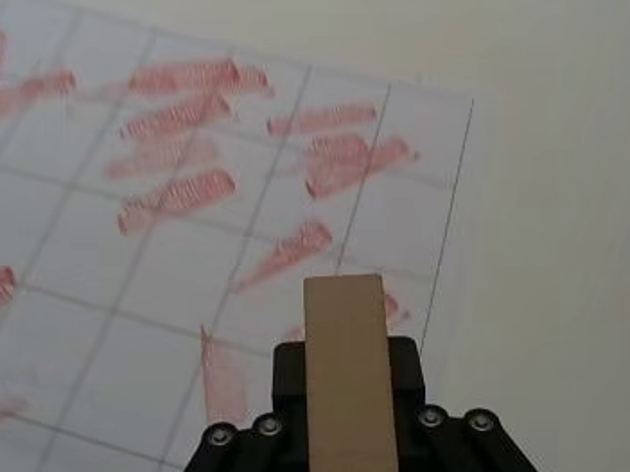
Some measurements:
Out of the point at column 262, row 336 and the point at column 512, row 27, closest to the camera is the point at column 262, row 336.
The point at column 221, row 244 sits 27cm from the camera.
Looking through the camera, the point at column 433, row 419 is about 15cm away.
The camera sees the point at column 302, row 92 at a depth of 29cm.
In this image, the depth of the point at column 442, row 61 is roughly 30cm.
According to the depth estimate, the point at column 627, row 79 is 30cm from the camera.
